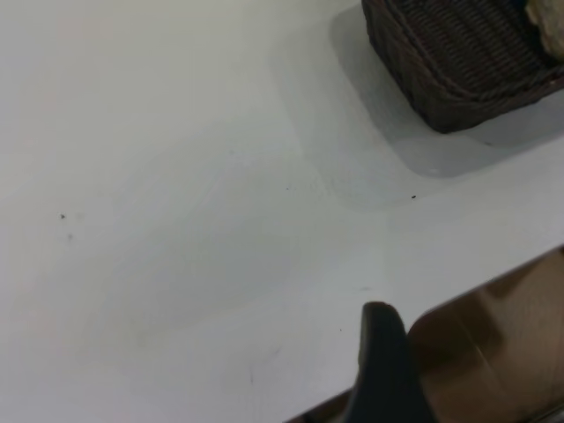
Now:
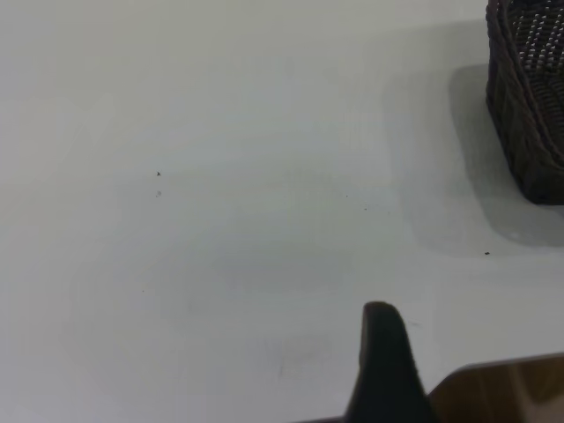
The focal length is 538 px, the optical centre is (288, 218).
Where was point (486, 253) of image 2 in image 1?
[413, 196]
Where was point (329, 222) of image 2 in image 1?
[254, 213]
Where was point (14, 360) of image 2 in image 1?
out of view
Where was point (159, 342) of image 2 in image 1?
[120, 391]
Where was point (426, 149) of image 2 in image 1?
[327, 109]
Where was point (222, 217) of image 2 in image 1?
[144, 241]
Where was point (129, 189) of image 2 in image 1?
[35, 243]
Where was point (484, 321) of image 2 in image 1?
[428, 263]
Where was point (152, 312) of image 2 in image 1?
[102, 363]
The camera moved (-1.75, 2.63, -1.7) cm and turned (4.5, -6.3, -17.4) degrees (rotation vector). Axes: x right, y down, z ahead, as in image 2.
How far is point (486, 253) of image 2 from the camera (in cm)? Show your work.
Match in image 1: (413, 196)
Lens distortion: small
With the camera's turn undone = (413, 196) rotated by (-4.5, 6.3, 17.4) degrees = (471, 287)
Shift in y = 287 - 253 = 34 px
Pixels from centre = 287 - 218 = 69 px
Depth = (focal length * move down - pixels from centre * move ahead) / shift = (538 * 2.63 - 69 * (-1.7)) / 34 = (1414.94 - (-117.3)) / 34 = 1532.24 / 34 = 45.1 cm
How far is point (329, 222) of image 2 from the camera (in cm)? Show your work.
Match in image 1: (254, 213)
Lens distortion: small
With the camera's turn undone = (254, 213) rotated by (-4.5, 6.3, 17.4) degrees = (309, 254)
Shift in y = 254 - 222 = 32 px
Pixels from centre = 254 - 218 = 36 px
Depth = (focal length * move down - pixels from centre * move ahead) / shift = (538 * 2.63 - 36 * (-1.7)) / 32 = (1414.94 - (-61.2)) / 32 = 1476.14 / 32 = 46.1 cm
